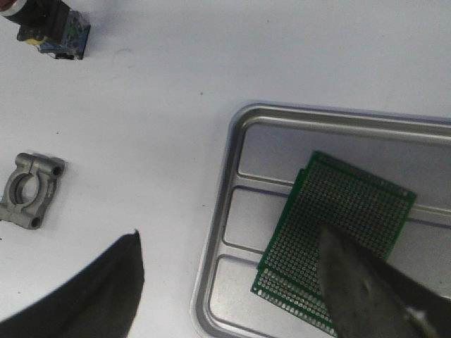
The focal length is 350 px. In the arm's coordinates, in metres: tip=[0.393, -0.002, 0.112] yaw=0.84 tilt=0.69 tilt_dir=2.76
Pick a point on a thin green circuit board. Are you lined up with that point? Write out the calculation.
Thin green circuit board: pixel (334, 193)
Spot straight below the gripper: (277, 258)
Error right in the picture ≈ 0.037 m
Error up in the picture ≈ 0.037 m
Picture right, in the arm's axes = (cos(yaw), sin(yaw)) = (cos(0.84), sin(0.84)) = (0.667, 0.745)
Picture up, in the arm's axes = (-sin(yaw), cos(yaw)) = (-0.745, 0.667)
Move = error right · picture right + error up · picture up = 0.037 · (0.667, 0.745) + 0.037 · (-0.745, 0.667) = (-0.003, 0.052) m
New position = tip + move = (0.393, -0.002) + (-0.003, 0.052) = (0.390, 0.050) m
Distance to move = √((-0.003)² + 0.052²) = 0.052 m
Lined up (within 0.02 m)? 0.052 ≥ 0.02, so no
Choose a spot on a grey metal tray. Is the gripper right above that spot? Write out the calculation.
Grey metal tray: pixel (273, 140)
Spot straight below the gripper: (277, 258)
Error right in the picture ≈ 0.002 m
Error up in the picture ≈ 0.074 m
Picture right, in the arm's axes = (cos(yaw), sin(yaw)) = (cos(0.84), sin(0.84)) = (0.667, 0.745)
Picture up, in the arm's axes = (-sin(yaw), cos(yaw)) = (-0.745, 0.667)
Move = error right · picture right + error up · picture up = 0.002 · (0.667, 0.745) + 0.074 · (-0.745, 0.667) = (-0.054, 0.051) m
New position = tip + move = (0.393, -0.002) + (-0.054, 0.051) = (0.339, 0.049) m
Distance to move = √((-0.054)² + 0.051²) = 0.074 m
Lined up (within 0.02 m)? 0.074 ≥ 0.02, so no
